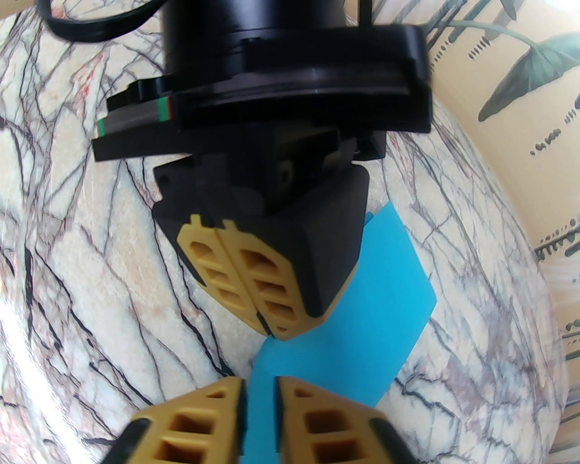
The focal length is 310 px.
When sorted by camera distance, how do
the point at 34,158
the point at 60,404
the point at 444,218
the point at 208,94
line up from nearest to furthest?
the point at 208,94
the point at 60,404
the point at 34,158
the point at 444,218

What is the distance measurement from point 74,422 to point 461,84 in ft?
2.062

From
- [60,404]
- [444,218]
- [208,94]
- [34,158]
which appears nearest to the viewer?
[208,94]

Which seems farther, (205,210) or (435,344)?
(435,344)

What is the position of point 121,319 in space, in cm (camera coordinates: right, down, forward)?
(-7.4, 4.4, 14.3)

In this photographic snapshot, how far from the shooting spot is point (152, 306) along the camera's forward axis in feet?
0.499

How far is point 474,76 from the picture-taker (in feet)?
1.167

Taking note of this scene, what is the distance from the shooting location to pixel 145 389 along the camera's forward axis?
0.132m

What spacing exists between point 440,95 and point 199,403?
571 millimetres

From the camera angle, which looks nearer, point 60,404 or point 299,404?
point 299,404

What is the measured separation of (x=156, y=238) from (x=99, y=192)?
4.8cm

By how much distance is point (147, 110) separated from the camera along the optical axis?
6.8 centimetres

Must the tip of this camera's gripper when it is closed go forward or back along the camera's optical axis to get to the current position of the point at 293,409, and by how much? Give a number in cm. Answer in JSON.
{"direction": "back", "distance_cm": 2.3}

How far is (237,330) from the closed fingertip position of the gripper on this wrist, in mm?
74

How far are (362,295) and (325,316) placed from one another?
0.390 feet

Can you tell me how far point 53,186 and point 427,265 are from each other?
0.291m

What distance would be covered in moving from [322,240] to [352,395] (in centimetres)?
14.1

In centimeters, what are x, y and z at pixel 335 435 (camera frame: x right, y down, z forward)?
(1.7, 4.6, 5.6)

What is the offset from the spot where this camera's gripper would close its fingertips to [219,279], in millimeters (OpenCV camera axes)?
(-17, -34, 11)

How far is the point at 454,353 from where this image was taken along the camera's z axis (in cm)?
20.6

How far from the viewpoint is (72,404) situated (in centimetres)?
11.3

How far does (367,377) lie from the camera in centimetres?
16.9

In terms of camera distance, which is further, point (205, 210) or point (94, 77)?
point (94, 77)

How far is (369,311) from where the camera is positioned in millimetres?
190

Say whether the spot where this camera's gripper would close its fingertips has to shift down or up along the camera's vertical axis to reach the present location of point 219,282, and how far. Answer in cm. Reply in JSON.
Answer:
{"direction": "up", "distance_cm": 3.3}

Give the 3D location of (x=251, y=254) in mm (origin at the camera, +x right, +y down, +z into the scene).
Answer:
(-3, 5, 79)

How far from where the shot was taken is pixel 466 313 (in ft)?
0.754
